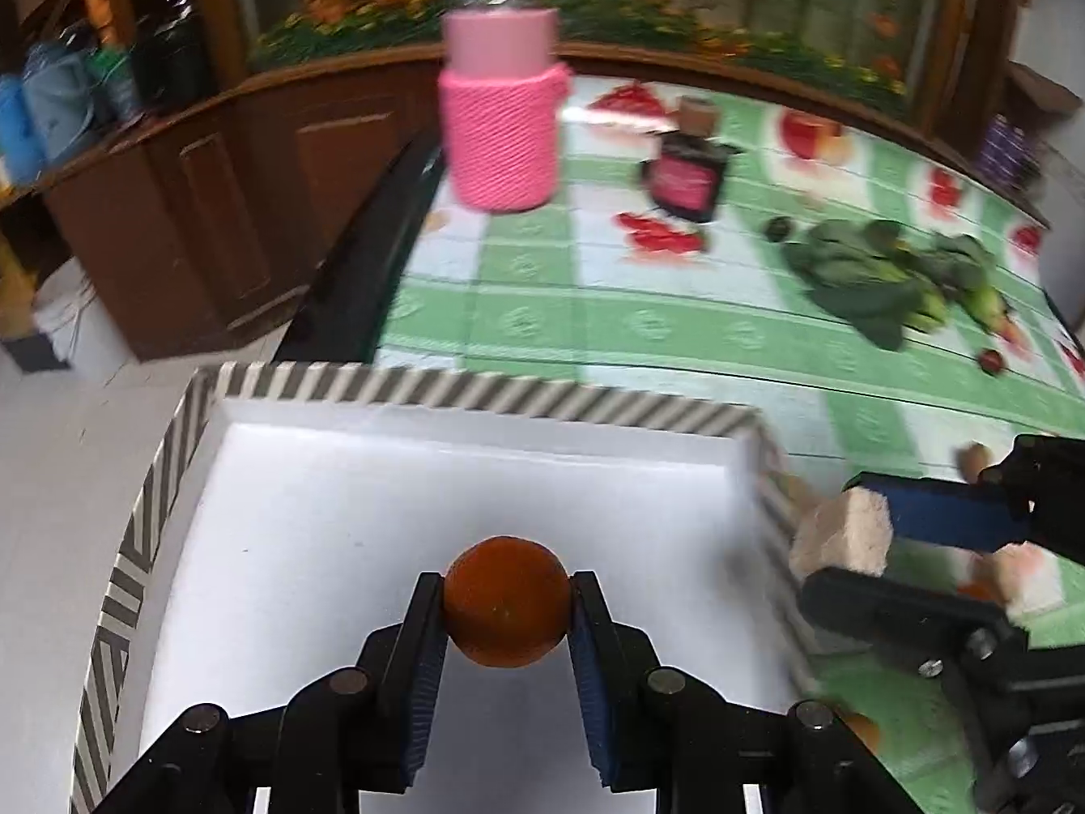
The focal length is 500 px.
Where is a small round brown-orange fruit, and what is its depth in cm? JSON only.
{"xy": [504, 603], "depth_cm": 10.1}
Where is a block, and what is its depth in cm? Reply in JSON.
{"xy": [842, 534], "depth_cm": 9.6}
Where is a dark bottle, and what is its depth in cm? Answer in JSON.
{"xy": [684, 178], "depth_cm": 29.4}
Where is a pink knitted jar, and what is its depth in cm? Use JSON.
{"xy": [502, 129], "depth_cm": 26.1}
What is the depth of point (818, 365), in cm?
24.0
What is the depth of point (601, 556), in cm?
17.5
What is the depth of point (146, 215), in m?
0.89
